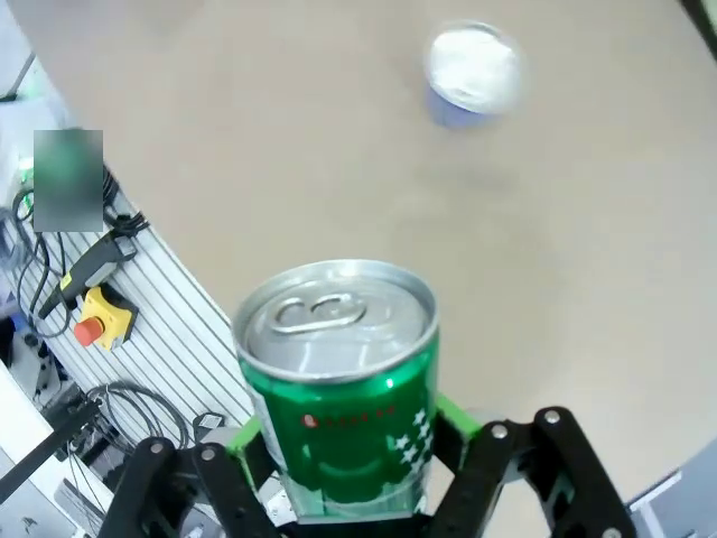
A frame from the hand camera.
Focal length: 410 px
Estimate the distance between the camera and the green can seen at (337, 392). Use cm. -> ~8.7cm.
I'm wondering how far the spot at (420, 402) is from the blue can seen at (473, 70). Use cm. -> ~30.0cm.
How long would a straight line from the spot at (429, 56) to the green can seen at (337, 392) be? Use cm. -> ~30.8cm.
Compare the depth of the spot at (501, 413) and the blue can seen at (473, 70). Which is farther? -> The spot at (501, 413).
Estimate the distance between the camera and the spot at (420, 402). Use cm. -> ~9.7cm.
Which lies at a shorter distance from the camera: the spot at (138, 242) or the spot at (661, 39)? -> The spot at (661, 39).
